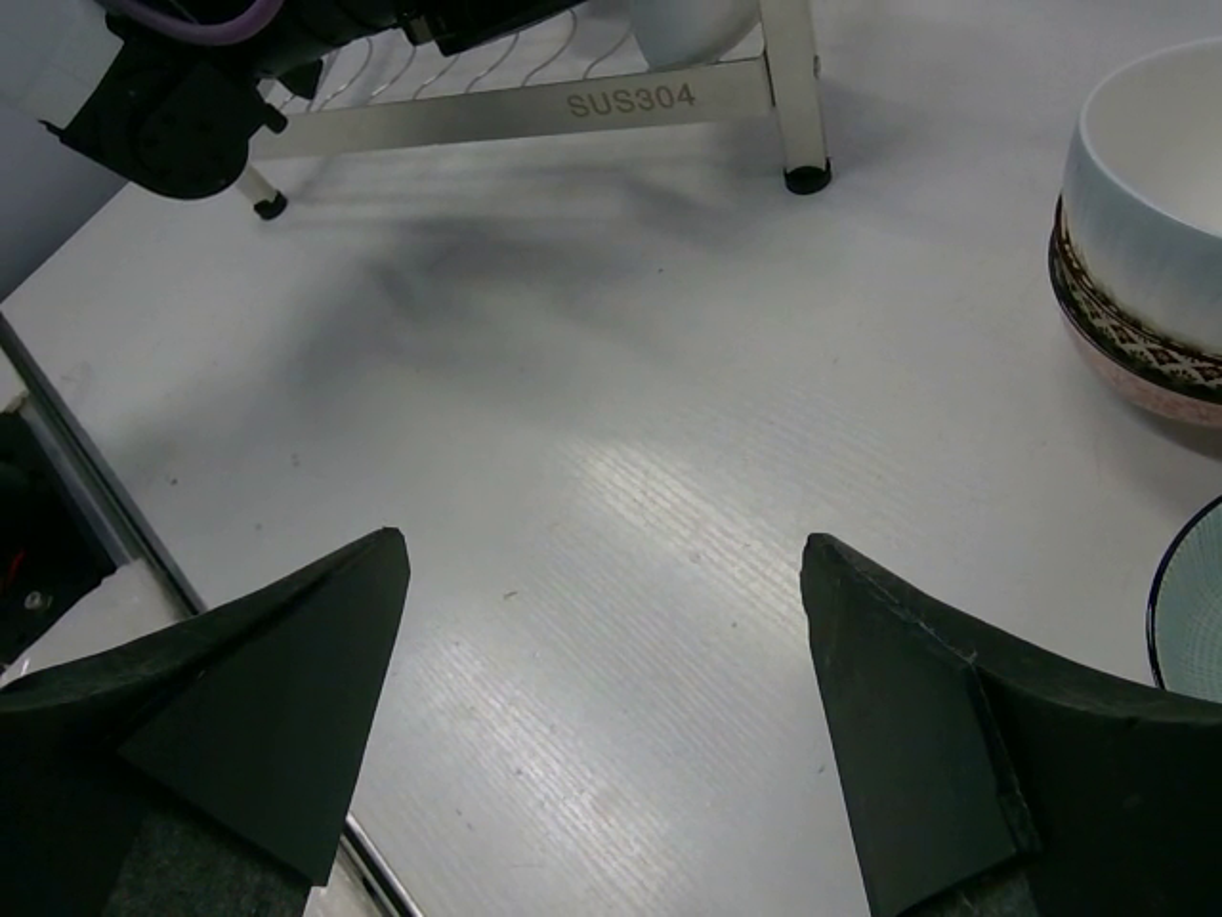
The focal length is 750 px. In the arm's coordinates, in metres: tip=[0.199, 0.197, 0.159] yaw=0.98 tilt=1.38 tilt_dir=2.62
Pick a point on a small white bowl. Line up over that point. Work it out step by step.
Small white bowl: at (1186, 597)
Spot straight below the gripper: (757, 696)
Offset right in the picture ≈ 0.131 m
Offset up in the picture ≈ 0.011 m
Picture right, in the arm's axes = (cos(yaw), sin(yaw)) = (cos(0.98), sin(0.98)) = (0.557, 0.830)
Picture up, in the arm's axes = (-sin(yaw), cos(yaw)) = (-0.830, 0.557)
Move = offset right × picture right + offset up × picture up = 0.131 × (0.557, 0.830) + 0.011 × (-0.830, 0.557) = (0.064, 0.115) m
Target = tip + move = (0.199, 0.197) + (0.064, 0.115) = (0.263, 0.312) m
Length of the move = √(0.064² + 0.115²) = 0.132 m
Lined up already (within 0.02 m)? 0.132 ≥ 0.02, so no
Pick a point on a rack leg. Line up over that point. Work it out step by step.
Rack leg: at (808, 161)
Spot straight below the gripper: (757, 696)
Offset right in the picture ≈ 0.047 m
Offset up in the picture ≈ 0.251 m
Picture right, in the arm's axes = (cos(yaw), sin(yaw)) = (cos(0.98), sin(0.98)) = (0.557, 0.830)
Picture up, in the arm's axes = (-sin(yaw), cos(yaw)) = (-0.830, 0.557)
Move = offset right × picture right + offset up × picture up = 0.047 × (0.557, 0.830) + 0.251 × (-0.830, 0.557) = (-0.182, 0.179) m
Target = tip + move = (0.199, 0.197) + (-0.182, 0.179) = (0.017, 0.376) m
Length of the move = √((-0.182)² + 0.179²) = 0.255 m
Lined up already (within 0.02 m)? 0.255 ≥ 0.02, so no
